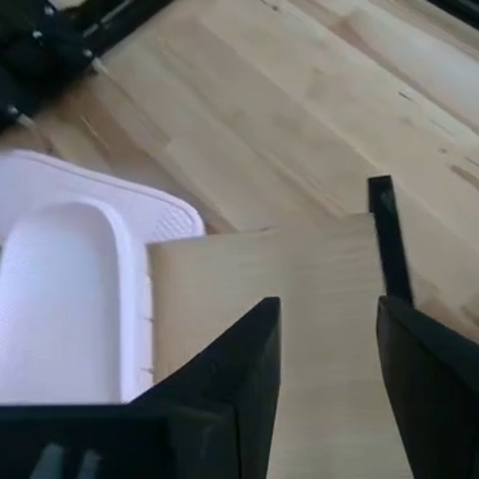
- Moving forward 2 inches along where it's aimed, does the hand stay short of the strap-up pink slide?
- Yes.
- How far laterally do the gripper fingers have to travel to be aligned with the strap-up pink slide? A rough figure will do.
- 5 inches left.
